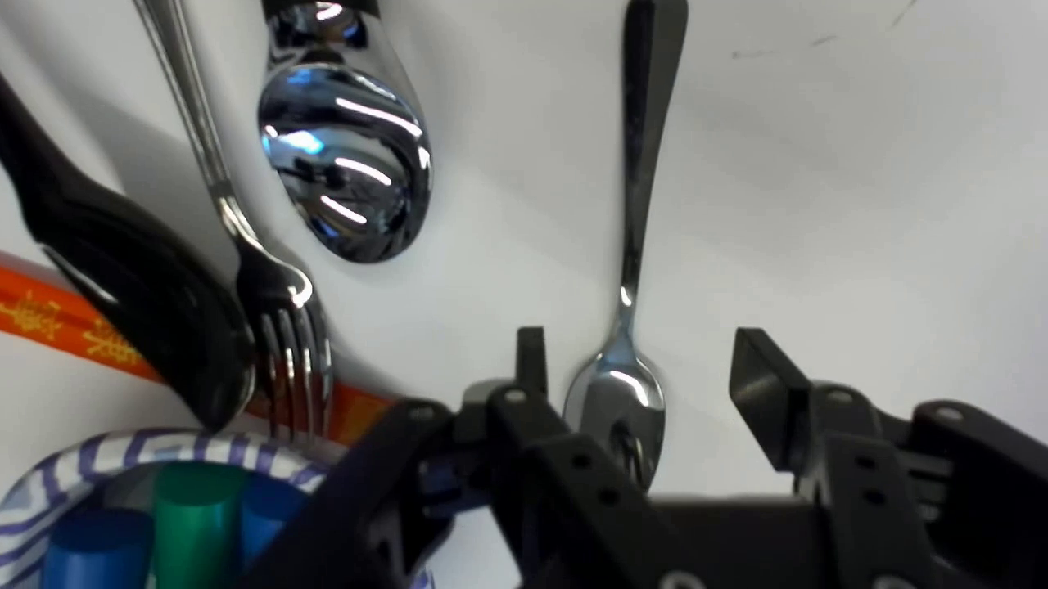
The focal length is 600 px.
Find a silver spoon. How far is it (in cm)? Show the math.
Pixel: (344, 133)
Endpoints: (266, 151), (416, 101)
Apparent span = sqrt((416 - 266)^2 + (151 - 101)^2) = 158 px
Actual span: about 4.4 cm
Distance = focal length * actual span / apparent span = 600 * 4.4 / 158 = 16.7 cm
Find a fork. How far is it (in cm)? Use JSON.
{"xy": [274, 285], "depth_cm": 20.5}
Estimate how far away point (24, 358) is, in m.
0.21
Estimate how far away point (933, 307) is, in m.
0.22
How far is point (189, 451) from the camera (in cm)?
19.1
